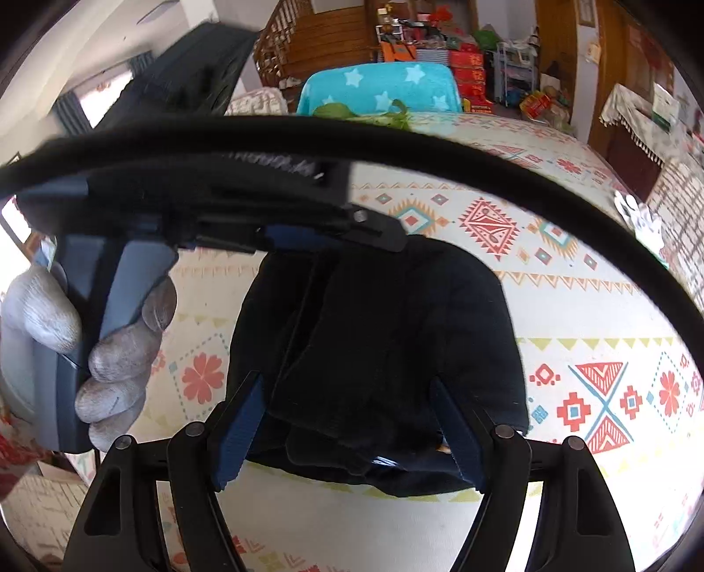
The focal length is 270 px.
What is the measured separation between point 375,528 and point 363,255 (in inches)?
7.45

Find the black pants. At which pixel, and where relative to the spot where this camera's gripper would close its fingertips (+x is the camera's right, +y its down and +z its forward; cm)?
[396, 330], offset (2.5, -2.2, 1.4)

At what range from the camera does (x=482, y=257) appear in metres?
0.252

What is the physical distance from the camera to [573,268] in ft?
0.727

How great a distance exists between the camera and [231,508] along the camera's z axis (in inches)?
6.26

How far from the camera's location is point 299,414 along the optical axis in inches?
4.94

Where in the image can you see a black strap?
[484, 154]

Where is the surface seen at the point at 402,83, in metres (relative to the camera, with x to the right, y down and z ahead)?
(0.146, -0.589, 0.539)

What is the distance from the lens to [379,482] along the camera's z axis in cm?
14.4

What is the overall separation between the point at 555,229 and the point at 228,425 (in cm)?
37.5

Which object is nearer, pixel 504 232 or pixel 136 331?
pixel 136 331

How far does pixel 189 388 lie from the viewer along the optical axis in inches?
8.98

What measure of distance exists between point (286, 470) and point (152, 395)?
0.180 metres

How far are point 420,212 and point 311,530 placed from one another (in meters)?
0.340

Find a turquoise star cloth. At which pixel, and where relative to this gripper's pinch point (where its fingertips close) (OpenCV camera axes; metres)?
(383, 84), offset (0.096, -0.634, 0.426)

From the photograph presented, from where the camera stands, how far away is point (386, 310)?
149 millimetres

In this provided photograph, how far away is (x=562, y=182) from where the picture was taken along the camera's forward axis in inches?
12.09

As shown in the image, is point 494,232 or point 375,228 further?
point 494,232

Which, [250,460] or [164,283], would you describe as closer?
[164,283]

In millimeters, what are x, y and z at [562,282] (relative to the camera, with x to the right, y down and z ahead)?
(224, -21, 216)
